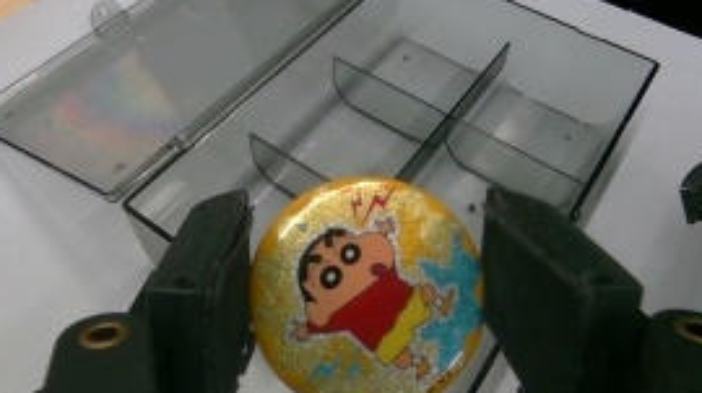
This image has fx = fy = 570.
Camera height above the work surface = 19.6 cm
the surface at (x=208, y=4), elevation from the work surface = 0.0 cm
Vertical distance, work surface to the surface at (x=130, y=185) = 4.3 cm
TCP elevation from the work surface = 9.9 cm
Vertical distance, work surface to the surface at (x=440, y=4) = 2.8 cm
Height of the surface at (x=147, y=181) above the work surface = 4.4 cm
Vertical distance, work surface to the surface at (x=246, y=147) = 1.8 cm
